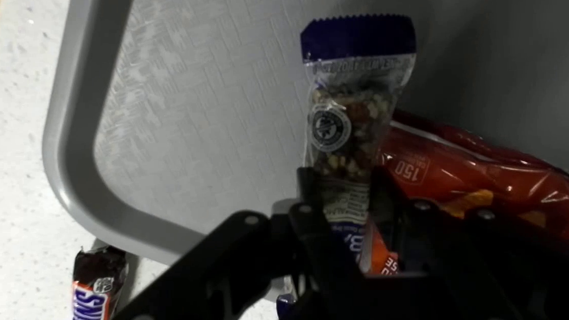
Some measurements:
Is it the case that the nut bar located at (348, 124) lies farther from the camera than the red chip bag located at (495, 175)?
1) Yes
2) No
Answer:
2
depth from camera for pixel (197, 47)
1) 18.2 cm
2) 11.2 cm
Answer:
1
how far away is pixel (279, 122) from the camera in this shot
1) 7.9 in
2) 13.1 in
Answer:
1
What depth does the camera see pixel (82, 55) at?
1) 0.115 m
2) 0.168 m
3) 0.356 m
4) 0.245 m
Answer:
2
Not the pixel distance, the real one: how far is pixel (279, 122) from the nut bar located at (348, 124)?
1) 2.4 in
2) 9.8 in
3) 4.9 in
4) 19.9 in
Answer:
1
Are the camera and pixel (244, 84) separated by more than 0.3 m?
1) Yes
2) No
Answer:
2
